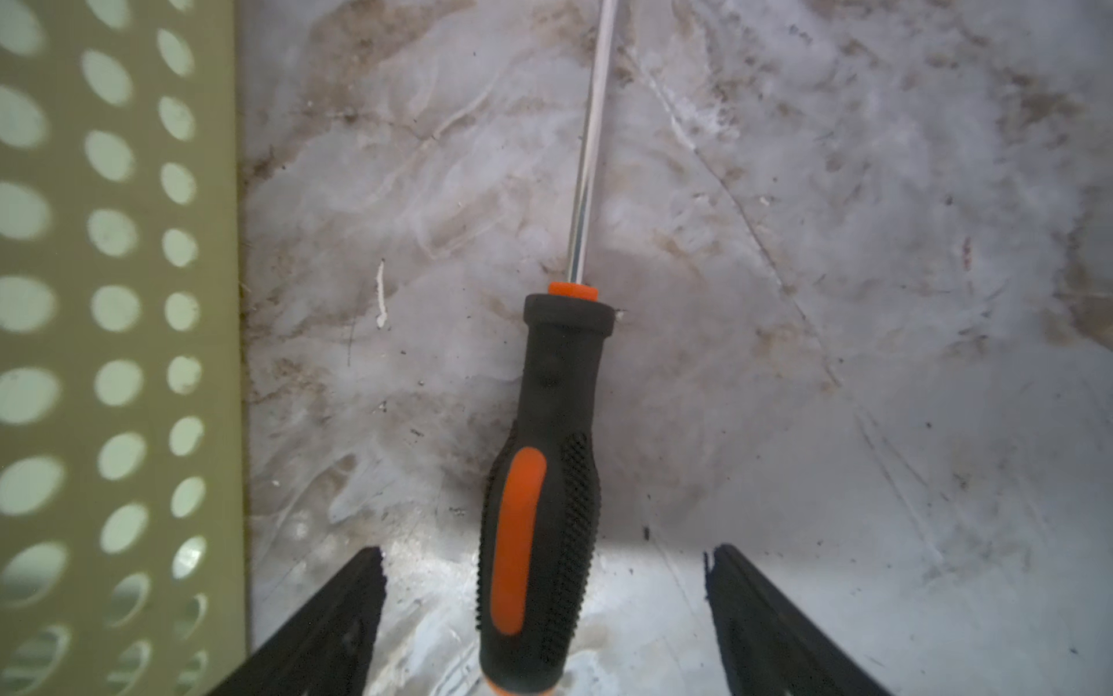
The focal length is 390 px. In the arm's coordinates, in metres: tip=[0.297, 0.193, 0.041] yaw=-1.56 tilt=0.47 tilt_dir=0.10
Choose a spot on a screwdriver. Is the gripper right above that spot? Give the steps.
Screwdriver: pixel (539, 528)
Spot straight below the gripper: (551, 568)
Gap right in the picture ≈ -0.003 m
Gap up in the picture ≈ 0.010 m
Picture right, in the arm's axes = (cos(yaw), sin(yaw)) = (cos(-1.56), sin(-1.56)) = (0.011, -1.000)
Picture up, in the arm's axes = (-sin(yaw), cos(yaw)) = (1.000, 0.011)
Move = gap right * picture right + gap up * picture up = -0.003 * (0.011, -1.000) + 0.010 * (1.000, 0.011) = (0.010, 0.003) m
Goal = tip + move = (0.297, 0.193) + (0.010, 0.003) = (0.307, 0.196) m
Length of the move = sqrt(0.010^2 + 0.003^2) = 0.010 m
Lined up (within 0.02 m)? 0.010 < 0.02, so yes
